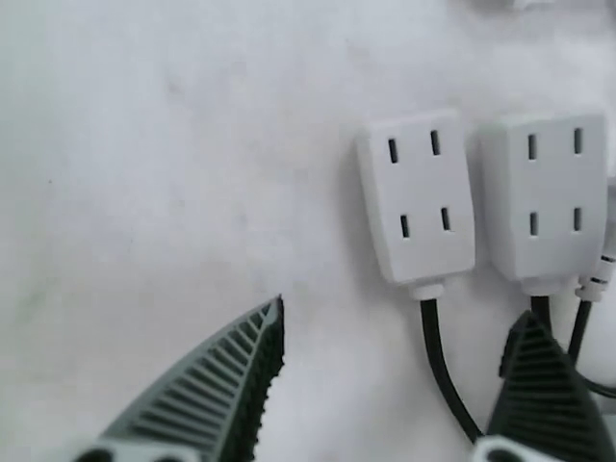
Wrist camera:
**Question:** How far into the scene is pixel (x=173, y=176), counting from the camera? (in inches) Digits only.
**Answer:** 5.8

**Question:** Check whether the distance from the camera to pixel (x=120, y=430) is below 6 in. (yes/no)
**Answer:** Yes.

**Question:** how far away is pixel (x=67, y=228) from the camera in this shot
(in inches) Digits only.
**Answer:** 6.0

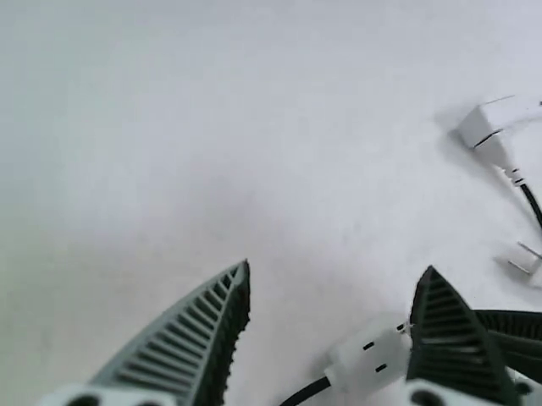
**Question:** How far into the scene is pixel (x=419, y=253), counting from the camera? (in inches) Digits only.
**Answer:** 9.4

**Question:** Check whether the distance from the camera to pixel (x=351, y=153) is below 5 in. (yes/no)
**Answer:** No.

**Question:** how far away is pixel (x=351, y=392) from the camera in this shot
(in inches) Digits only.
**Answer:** 8.1

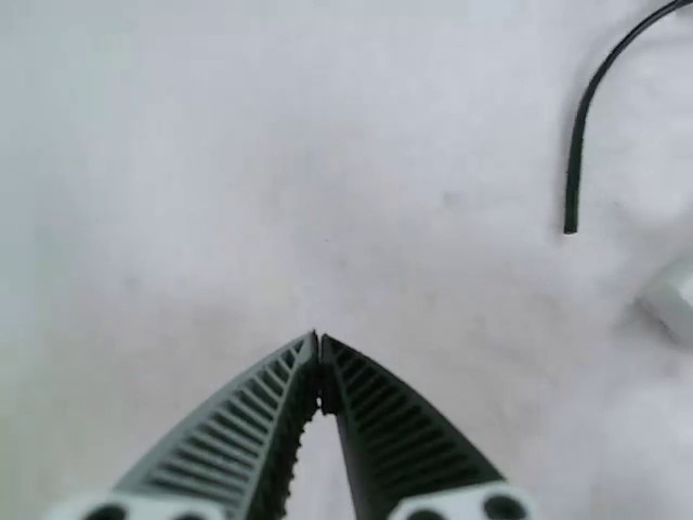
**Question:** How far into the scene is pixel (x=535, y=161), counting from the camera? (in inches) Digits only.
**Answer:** 7.2

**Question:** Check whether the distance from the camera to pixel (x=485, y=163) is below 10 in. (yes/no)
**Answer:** Yes.

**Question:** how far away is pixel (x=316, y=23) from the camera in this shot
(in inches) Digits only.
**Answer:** 7.9

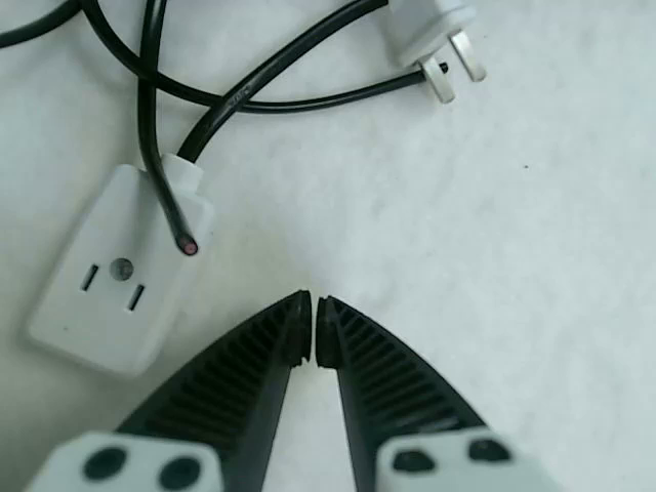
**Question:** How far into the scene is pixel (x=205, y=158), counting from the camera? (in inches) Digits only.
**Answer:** 5.2

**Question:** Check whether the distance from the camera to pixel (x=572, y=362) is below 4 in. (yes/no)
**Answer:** No.

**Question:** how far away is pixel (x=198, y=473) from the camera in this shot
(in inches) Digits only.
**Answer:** 2.7

